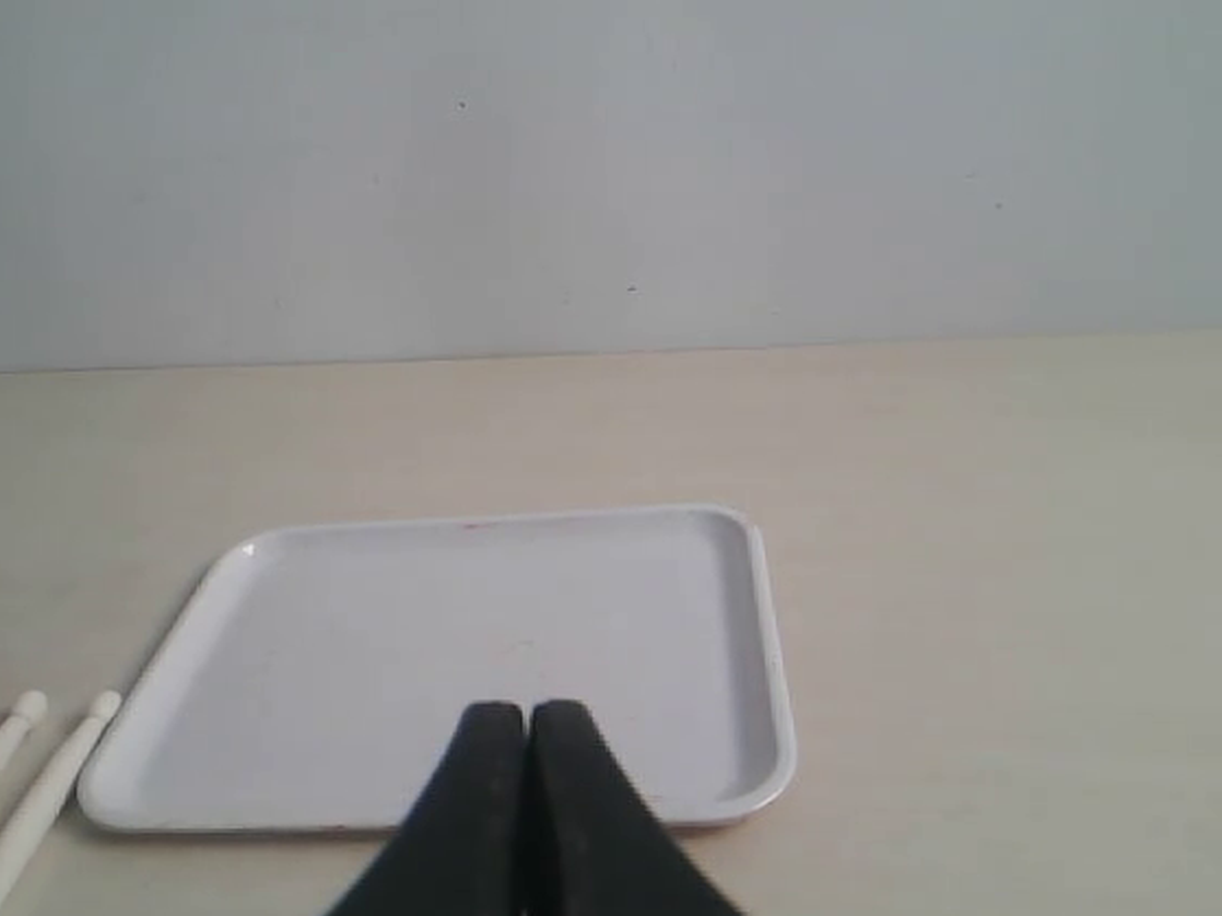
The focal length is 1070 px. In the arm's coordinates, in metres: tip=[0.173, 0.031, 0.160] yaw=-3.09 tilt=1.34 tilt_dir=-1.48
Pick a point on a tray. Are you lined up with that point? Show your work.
Tray: pixel (296, 705)
Spot straight below the gripper: below the image
Error right in the image ≈ -0.119 m
Error up in the image ≈ 0.231 m
Image right, in the arm's axes = (cos(yaw), sin(yaw)) = (cos(-3.09), sin(-3.09)) = (-0.999, -0.052)
Image up, in the arm's axes = (-sin(yaw), cos(yaw)) = (0.052, -0.999)
Move = error right · image right + error up · image up = -0.119 · (-0.999, -0.052) + 0.231 · (0.052, -0.999) = (0.131, -0.225) m
Target = tip + move = (0.173, 0.031) + (0.131, -0.225) = (0.304, -0.194) m
Length of the move = √(0.131² + (-0.225)²) = 0.260 m
Lined up (within 0.02 m)? 0.260 ≥ 0.02, so no
